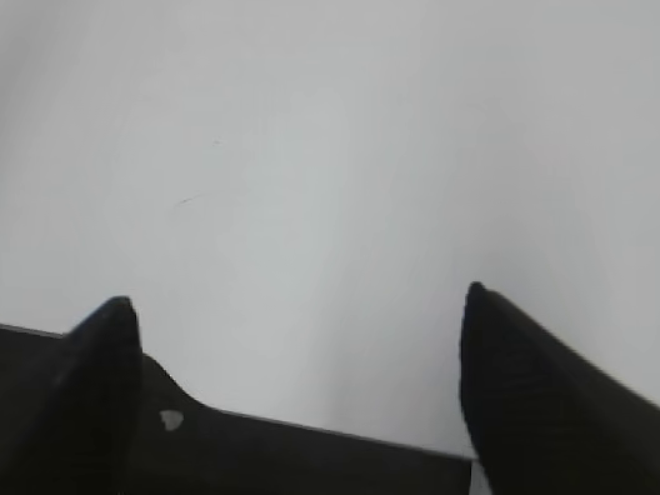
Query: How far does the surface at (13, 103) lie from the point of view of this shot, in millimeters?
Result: Its depth is about 430 millimeters.
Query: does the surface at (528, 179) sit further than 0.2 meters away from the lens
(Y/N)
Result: Y
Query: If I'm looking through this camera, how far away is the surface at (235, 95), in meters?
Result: 0.425 meters from the camera.
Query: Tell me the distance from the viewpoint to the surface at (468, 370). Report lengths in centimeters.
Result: About 11.9 centimeters.
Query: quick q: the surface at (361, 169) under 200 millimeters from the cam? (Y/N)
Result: N
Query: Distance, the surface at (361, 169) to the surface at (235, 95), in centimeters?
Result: Estimated: 10.7 centimeters.
